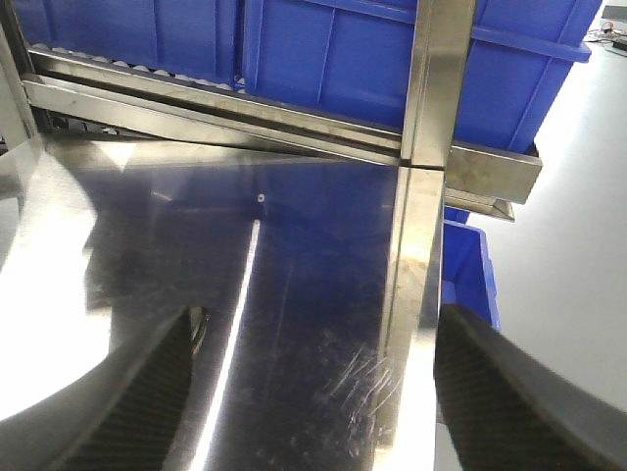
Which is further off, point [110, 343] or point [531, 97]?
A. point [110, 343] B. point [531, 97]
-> B
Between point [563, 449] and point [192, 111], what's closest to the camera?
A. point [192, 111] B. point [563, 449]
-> B
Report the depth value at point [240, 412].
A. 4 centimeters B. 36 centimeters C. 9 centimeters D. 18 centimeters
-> B
